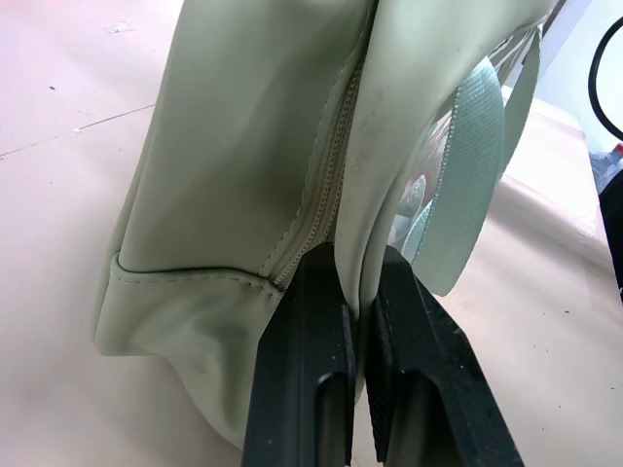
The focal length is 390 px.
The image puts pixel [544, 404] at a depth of 0.191 m.
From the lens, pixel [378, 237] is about 0.065 m away.
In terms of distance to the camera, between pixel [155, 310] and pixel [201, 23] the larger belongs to pixel [155, 310].
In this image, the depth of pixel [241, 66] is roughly 0.072 m.
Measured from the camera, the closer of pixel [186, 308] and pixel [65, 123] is pixel [186, 308].
